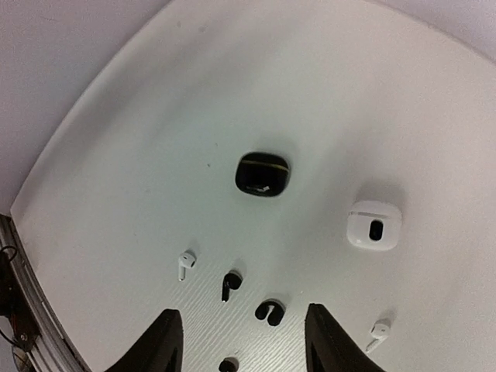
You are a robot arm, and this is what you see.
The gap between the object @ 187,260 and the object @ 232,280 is 0.037 metres.
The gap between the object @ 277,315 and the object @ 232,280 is 0.029 metres.
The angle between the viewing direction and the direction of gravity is 23 degrees.
